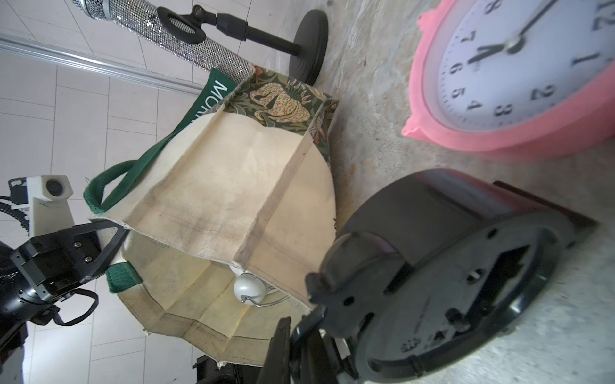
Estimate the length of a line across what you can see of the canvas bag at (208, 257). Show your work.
Real size ≈ 33.0 cm
Endpoints: (144, 326), (327, 134)
Size in pixels = √((327 − 144)² + (326 − 134)²) = 265 px
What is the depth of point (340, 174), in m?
0.287
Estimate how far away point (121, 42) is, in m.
0.608
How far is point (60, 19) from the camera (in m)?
0.546
